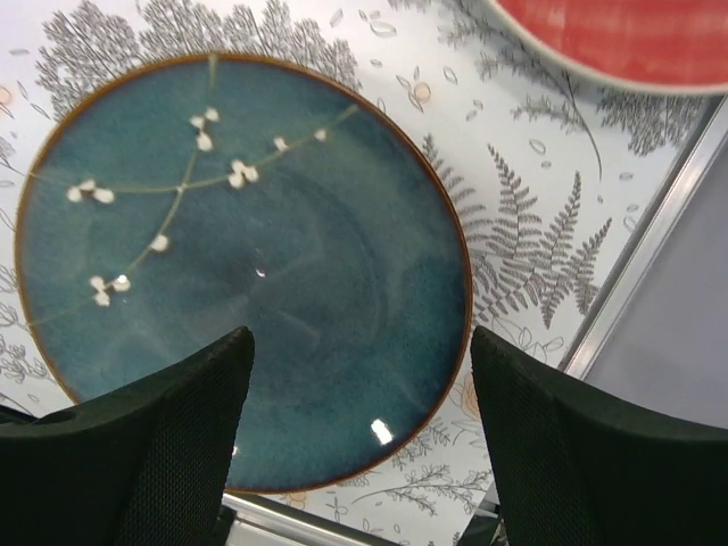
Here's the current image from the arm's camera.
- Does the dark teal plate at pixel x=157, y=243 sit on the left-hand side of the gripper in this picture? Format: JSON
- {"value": true}
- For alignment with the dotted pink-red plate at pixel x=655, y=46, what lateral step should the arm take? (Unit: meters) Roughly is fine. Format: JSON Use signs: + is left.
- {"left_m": -0.11}
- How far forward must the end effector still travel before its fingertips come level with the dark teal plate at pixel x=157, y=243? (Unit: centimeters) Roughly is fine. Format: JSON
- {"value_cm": 7}
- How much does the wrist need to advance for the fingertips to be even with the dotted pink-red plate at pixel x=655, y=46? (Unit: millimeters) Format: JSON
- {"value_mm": 98}
